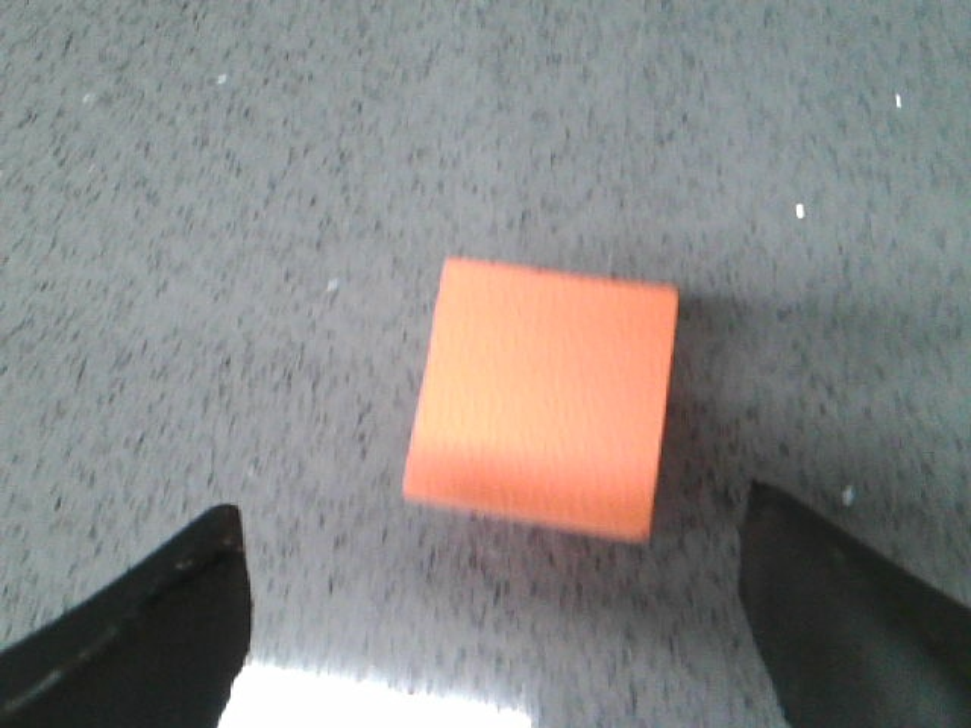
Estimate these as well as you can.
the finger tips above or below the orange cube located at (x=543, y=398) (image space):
below
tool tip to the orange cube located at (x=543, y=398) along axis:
2.7 in
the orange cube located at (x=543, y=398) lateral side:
right
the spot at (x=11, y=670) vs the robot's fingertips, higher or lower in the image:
lower
